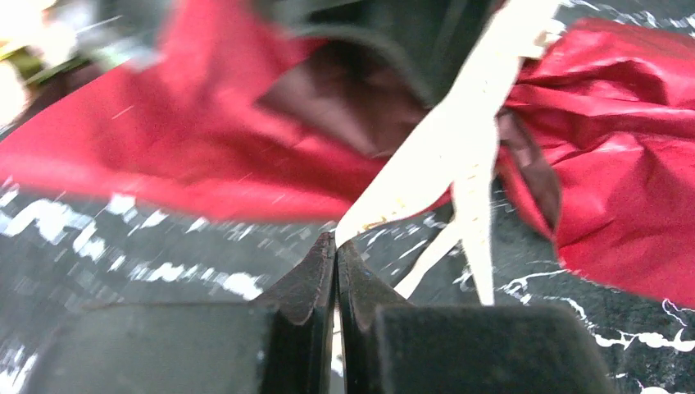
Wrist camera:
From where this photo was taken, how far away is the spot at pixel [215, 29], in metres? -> approx. 0.172 metres
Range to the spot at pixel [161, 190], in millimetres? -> approx. 154 millimetres
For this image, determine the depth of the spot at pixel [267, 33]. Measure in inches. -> approx. 6.6 inches
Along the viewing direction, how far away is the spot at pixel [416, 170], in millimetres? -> approx. 163 millimetres
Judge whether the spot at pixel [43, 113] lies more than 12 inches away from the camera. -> no
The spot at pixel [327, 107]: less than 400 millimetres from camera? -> yes
